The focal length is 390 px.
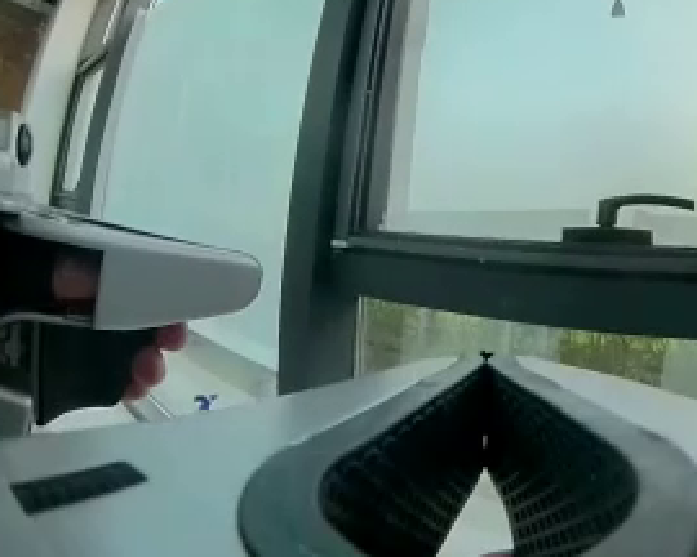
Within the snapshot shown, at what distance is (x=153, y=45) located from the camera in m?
1.613

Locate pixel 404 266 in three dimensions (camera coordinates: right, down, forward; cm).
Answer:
(8.1, -1.6, 59.0)

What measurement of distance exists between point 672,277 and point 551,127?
0.877ft

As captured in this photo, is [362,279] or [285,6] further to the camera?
[285,6]

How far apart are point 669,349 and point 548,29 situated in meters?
0.509

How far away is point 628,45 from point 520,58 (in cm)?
17.1

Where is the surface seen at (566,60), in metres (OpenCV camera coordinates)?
(0.304, -0.308, 0.436)

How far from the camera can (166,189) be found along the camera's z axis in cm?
136.4

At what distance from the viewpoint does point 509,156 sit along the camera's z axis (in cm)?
51.4

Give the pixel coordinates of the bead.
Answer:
[618, 9]

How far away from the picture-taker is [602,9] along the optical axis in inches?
15.16

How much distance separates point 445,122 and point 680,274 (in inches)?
16.72

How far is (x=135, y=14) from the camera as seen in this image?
1.817 meters

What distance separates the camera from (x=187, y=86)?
1.295 metres

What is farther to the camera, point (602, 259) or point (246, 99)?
point (246, 99)

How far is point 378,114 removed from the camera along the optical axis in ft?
2.108

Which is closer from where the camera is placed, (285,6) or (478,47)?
(478,47)

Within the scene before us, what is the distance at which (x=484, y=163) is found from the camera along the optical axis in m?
0.545
